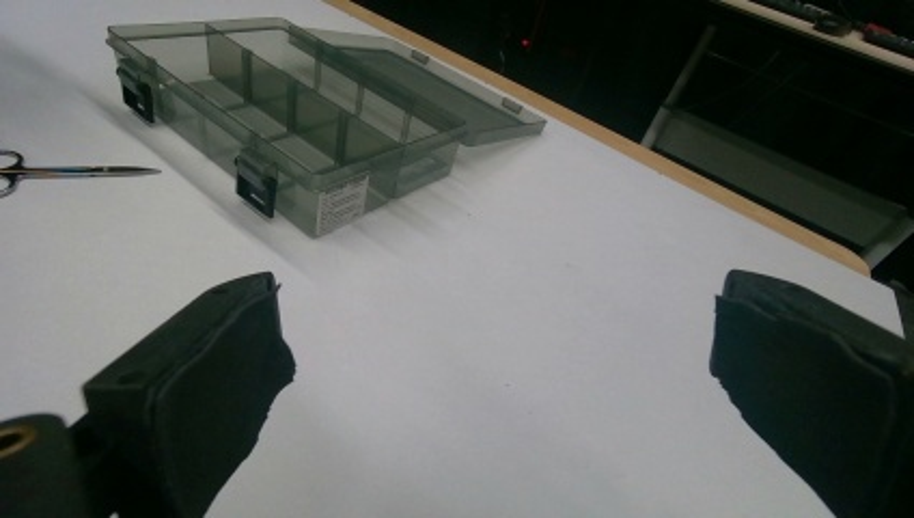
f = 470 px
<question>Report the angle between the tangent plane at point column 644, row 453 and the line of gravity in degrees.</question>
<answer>90</answer>
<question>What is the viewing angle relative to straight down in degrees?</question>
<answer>51</answer>
